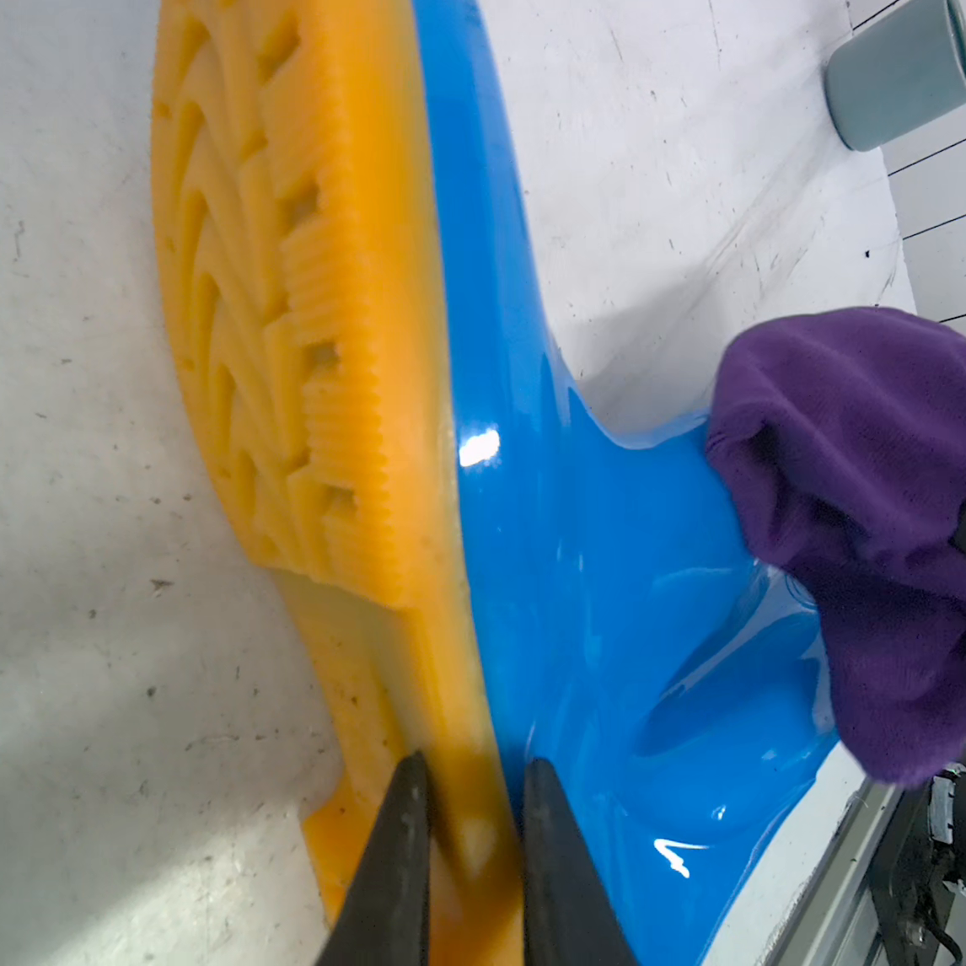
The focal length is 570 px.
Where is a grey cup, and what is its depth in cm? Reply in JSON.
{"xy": [901, 64], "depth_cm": 38.3}
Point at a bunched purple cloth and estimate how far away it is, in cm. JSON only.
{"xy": [888, 497], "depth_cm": 16.7}
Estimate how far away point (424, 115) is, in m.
0.067
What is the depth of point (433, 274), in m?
0.069
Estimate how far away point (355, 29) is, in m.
0.062
